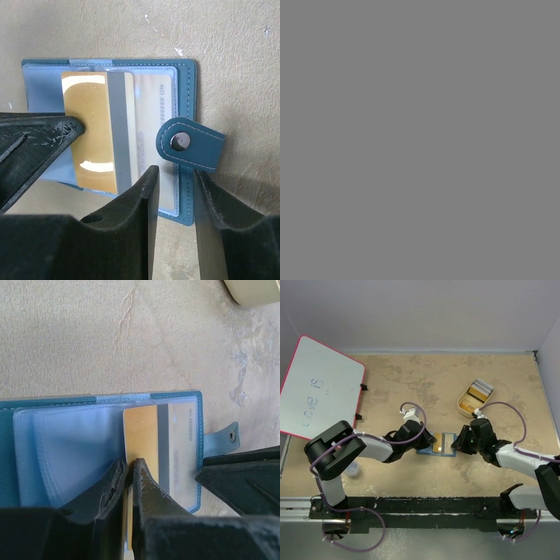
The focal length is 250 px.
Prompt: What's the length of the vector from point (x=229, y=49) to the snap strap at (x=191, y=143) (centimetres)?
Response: About 5 cm

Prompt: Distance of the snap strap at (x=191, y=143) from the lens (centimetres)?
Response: About 12 cm

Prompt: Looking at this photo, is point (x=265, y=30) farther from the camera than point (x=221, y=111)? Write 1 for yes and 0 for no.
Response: 0

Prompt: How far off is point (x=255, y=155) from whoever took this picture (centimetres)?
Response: About 12 cm

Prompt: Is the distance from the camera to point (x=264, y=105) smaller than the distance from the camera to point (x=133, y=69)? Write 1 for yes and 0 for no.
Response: 1

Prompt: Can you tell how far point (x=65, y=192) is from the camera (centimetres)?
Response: About 25 cm

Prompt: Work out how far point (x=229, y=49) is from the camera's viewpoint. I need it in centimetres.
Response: About 12 cm

